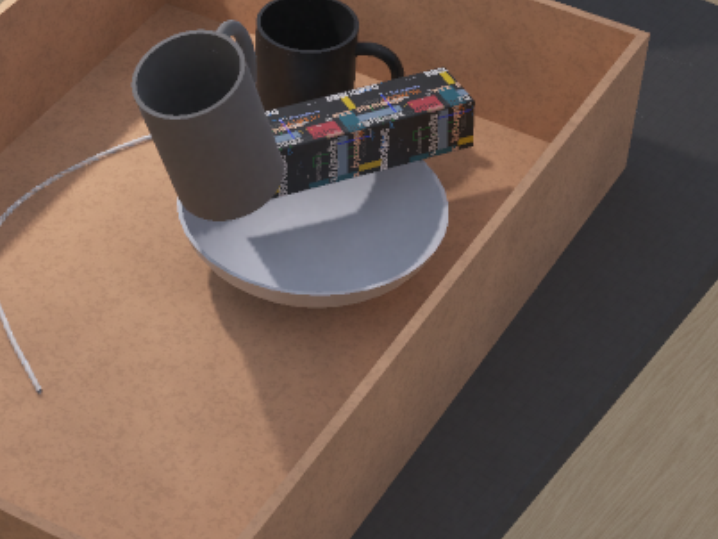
As the crow flies, the mug at (x=220, y=140) to point (x=542, y=375) is 0.27 meters.
The estimated depth of the box at (x=372, y=129) from the camera is 1.47 meters.
Relative to the camera, point (x=124, y=265) sits at a depth of 1.48 meters.
Of the mug at (x=220, y=140) and point (x=538, y=65), the camera is closer to the mug at (x=220, y=140).
Between point (x=542, y=375) and point (x=676, y=66), the one that comes first in depth is point (x=542, y=375).
The distance from the camera to point (x=329, y=220) is 1.52 meters.
Seen from the camera, point (x=325, y=115) lies at a depth of 1.48 meters.
Point (x=601, y=88) is at a depth of 1.46 meters.
